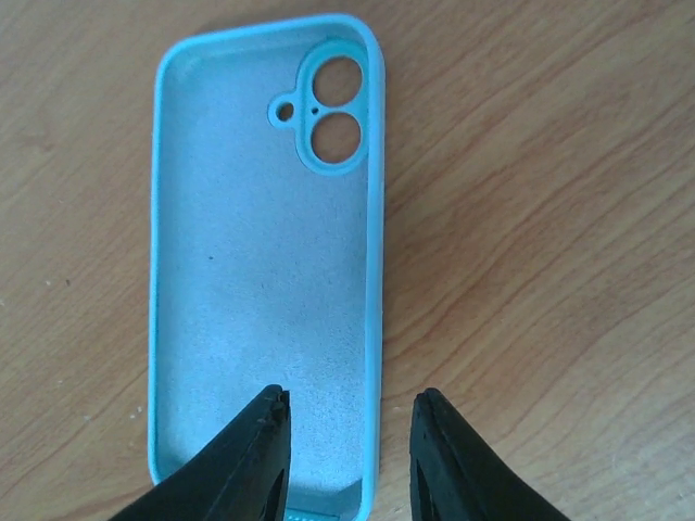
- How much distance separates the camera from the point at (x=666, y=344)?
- The depth is 10.8 cm.
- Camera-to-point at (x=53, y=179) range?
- Estimated at 16.5 cm.
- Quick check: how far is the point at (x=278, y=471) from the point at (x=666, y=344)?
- About 10.1 cm.
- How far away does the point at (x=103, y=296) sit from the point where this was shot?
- 15.8 cm from the camera.
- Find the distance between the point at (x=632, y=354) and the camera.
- About 11.0 cm from the camera.
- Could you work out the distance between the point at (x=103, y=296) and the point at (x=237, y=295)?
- The distance is about 5.9 cm.
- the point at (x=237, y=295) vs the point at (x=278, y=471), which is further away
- The farther one is the point at (x=237, y=295).
